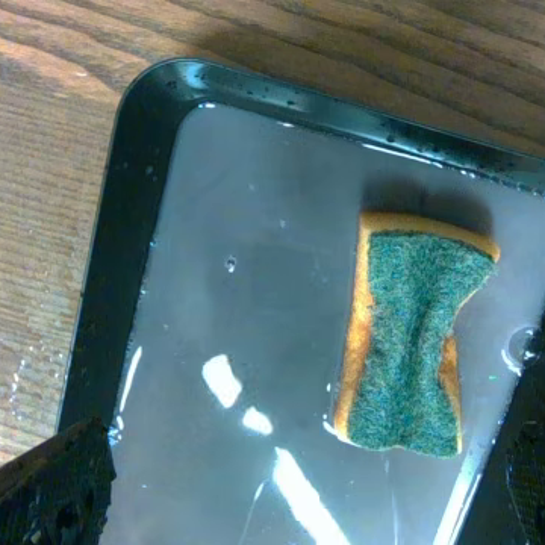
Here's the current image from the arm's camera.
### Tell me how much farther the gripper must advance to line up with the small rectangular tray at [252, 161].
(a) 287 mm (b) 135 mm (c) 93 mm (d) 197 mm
b

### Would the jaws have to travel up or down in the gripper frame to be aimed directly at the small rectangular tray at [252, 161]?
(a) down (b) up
b

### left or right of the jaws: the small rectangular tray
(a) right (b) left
b

